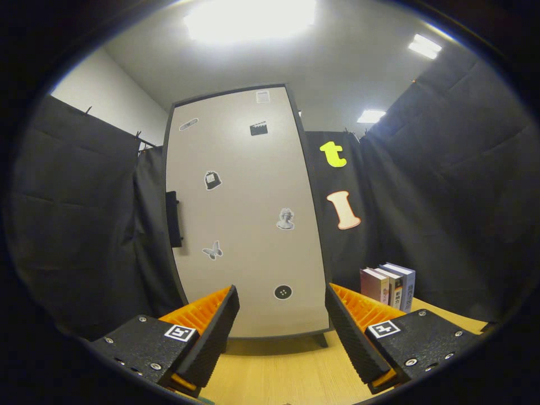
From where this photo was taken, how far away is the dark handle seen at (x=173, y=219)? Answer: That's 39.5 centimetres.
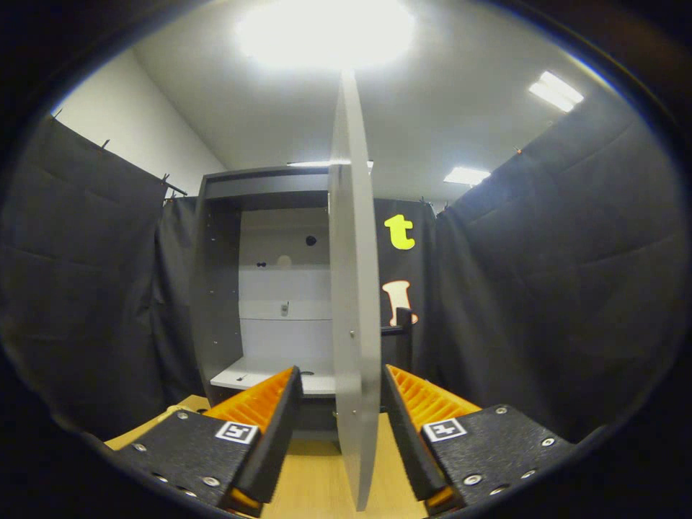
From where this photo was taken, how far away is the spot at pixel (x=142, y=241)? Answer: That's 94.9 centimetres.
